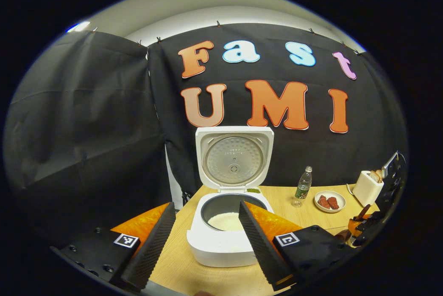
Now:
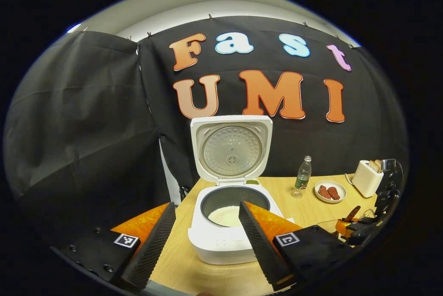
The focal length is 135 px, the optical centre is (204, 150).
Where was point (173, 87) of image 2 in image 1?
[181, 94]
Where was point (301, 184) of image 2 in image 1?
[301, 193]
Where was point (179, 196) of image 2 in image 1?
[181, 201]
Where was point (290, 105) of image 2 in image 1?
[294, 116]
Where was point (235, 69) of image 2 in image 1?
[241, 79]
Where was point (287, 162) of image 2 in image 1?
[287, 173]
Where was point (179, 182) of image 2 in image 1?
[182, 188]
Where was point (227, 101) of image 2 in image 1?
[232, 111]
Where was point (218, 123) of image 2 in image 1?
[222, 133]
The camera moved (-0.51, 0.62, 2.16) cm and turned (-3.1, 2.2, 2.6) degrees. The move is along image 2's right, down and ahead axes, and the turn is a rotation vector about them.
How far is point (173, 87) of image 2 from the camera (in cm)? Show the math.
Same point in image 1: (181, 94)
Lens distortion: too large to triangulate
Estimated depth ≈ 83.9 cm
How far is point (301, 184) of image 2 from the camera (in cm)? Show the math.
Same point in image 1: (301, 193)
Lens distortion: too large to triangulate
Estimated depth ≈ 47.0 cm
